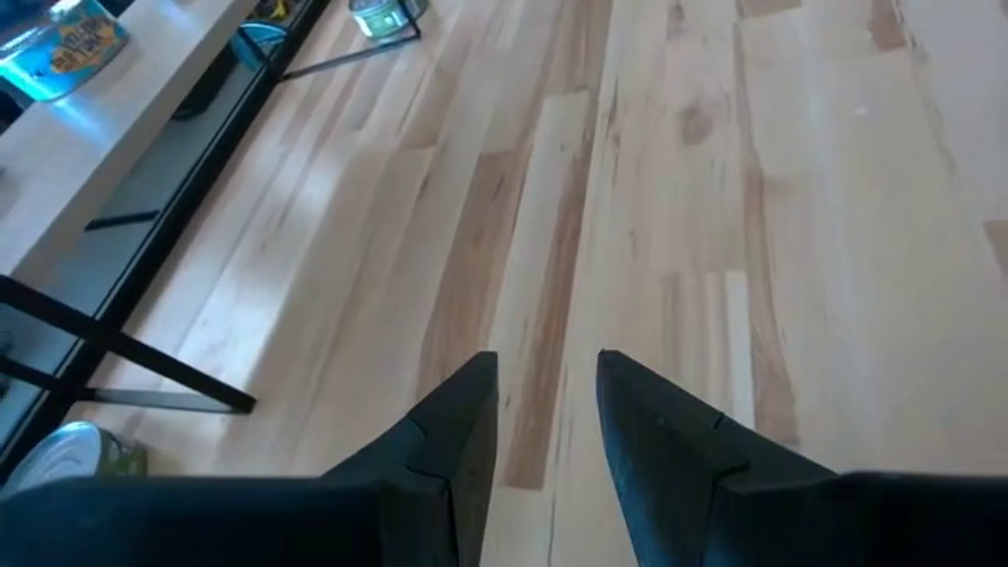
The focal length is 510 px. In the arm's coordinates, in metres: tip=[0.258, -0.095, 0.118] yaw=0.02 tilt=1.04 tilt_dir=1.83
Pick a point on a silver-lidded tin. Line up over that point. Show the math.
Silver-lidded tin: pixel (82, 451)
Spot straight below the gripper: (652, 515)
Gap right in the picture ~ -0.342 m
Gap up in the picture ~ 0.059 m
Picture right, in the arm's axes = (cos(yaw), sin(yaw)) = (cos(0.02), sin(0.02)) = (1.000, 0.020)
Picture up, in the arm's axes = (-sin(yaw), cos(yaw)) = (-0.020, 1.000)
Move = gap right * picture right + gap up * picture up = -0.342 * (1.000, 0.020) + 0.059 * (-0.020, 1.000) = (-0.343, 0.052) m
Target = tip + move = (0.258, -0.095) + (-0.343, 0.052) = (-0.085, -0.043) m
Distance to move = sqrt((-0.343)**2 + 0.052**2) = 0.347 m
Lined up before moving (within 0.02 m)? 0.347 >= 0.02, so no
